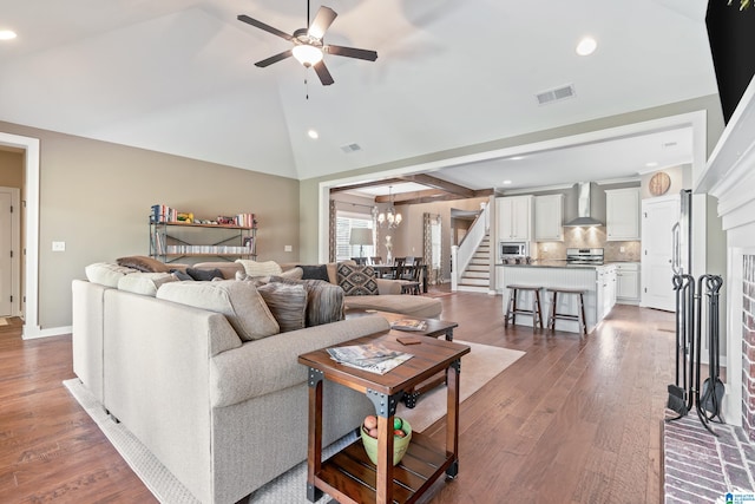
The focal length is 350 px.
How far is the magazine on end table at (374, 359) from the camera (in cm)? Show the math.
Endpoints: (326, 349), (412, 357)
True size ~ 37.5 cm
Apparent size = sqrt((412 - 326)**2 + (357 - 349)**2) = 86 px
Distance from the camera = focal length * true size / apparent size = 350 * 37.5 / 86 = 152.6 cm
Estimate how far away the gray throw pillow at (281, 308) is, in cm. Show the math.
Endpoints: (258, 292), (307, 292)
True size ~ 24.9 cm
Apparent size = 307 - 258 = 49 px
Distance from the camera = focal length * true size / apparent size = 350 * 24.9 / 49 = 177.9 cm
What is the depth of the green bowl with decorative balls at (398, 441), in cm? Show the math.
Endpoints: (360, 436), (411, 436)
True size ~ 22.6 cm
Apparent size = 411 - 360 = 51 px
Distance from the camera = focal length * true size / apparent size = 350 * 22.6 / 51 = 155.1 cm
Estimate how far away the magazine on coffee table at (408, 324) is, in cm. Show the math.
Endpoints: (390, 324), (426, 325)
True size ~ 28.8 cm
Apparent size = sqrt((426 - 390)**2 + (325 - 324)**2) = 36 px
Distance from the camera = focal length * true size / apparent size = 350 * 28.8 / 36 = 280.0 cm
